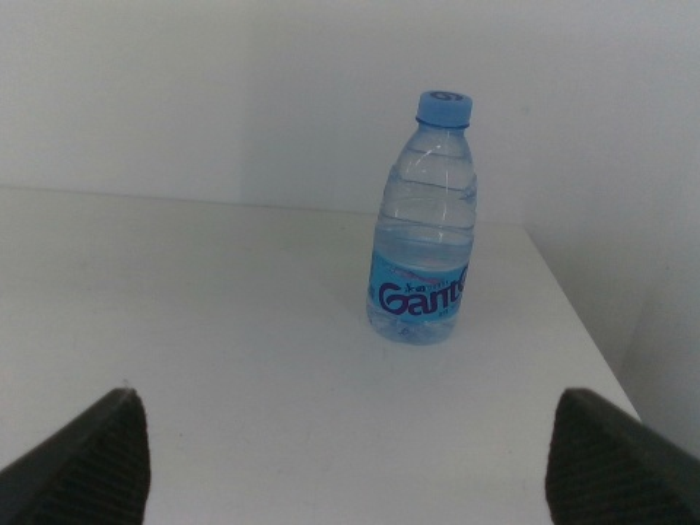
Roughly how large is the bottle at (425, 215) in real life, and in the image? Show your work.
Real size ≈ 16.3 cm
Opposite edges: (409, 343), (442, 92)
Size in the image = √((442 − 409)² + (343 − 92)²) = 253 px
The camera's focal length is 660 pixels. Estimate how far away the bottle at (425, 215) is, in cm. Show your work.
Distance = focal length × real size / size in the image = 660 × 16.3 / 253 = 42.5 cm
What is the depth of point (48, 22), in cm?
55.6
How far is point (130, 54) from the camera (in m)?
0.567
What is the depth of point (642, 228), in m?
0.636
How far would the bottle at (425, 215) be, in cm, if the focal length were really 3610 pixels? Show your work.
Distance = focal length × real size / size in the image = 3610 × 16.3 / 253 = 232.6 cm
